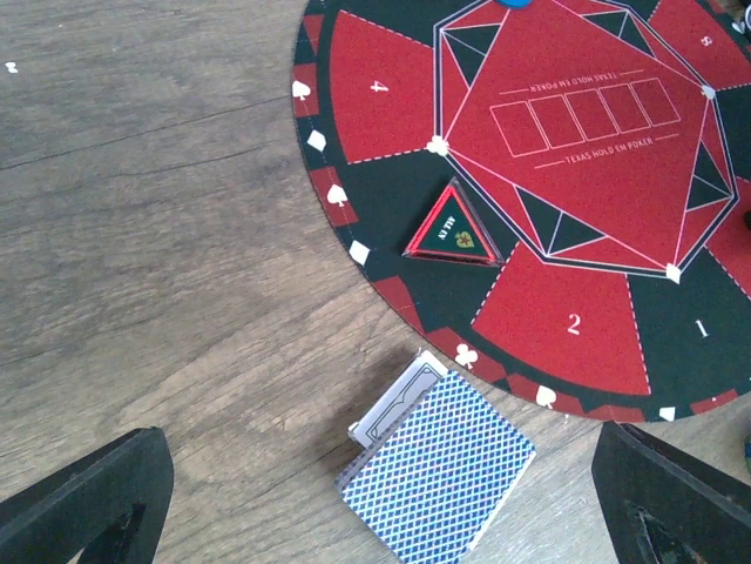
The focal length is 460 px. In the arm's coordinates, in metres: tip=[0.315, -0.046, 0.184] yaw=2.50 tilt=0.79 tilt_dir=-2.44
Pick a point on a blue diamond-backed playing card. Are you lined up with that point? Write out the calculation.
Blue diamond-backed playing card: pixel (428, 487)
Spot straight below the gripper: (314, 446)
Gap right in the picture ~ 0.055 m
Gap up in the picture ~ -0.019 m
Picture right, in the arm's axes = (cos(yaw), sin(yaw)) = (cos(2.50), sin(2.50)) = (-0.801, 0.598)
Picture up, in the arm's axes = (-sin(yaw), cos(yaw)) = (-0.598, -0.801)
Move = gap right * picture right + gap up * picture up = 0.055 * (-0.801, 0.598) + (-0.019) * (-0.598, -0.801) = (-0.033, 0.048) m
New position = tip + move = (0.315, -0.046) + (-0.033, 0.048) = (0.282, 0.002) m
Distance to move = sqrt((-0.033)**2 + 0.048**2) = 0.058 m
Lined up (within 0.02 m)? 0.058 >= 0.02, so no
